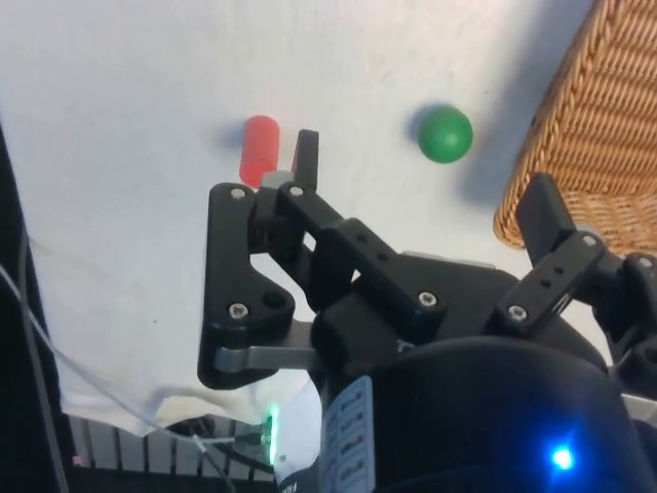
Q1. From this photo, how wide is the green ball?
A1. 4.2 centimeters

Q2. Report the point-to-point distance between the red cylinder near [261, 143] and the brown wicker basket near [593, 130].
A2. 26.4 centimeters

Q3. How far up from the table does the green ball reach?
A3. 4.1 centimeters

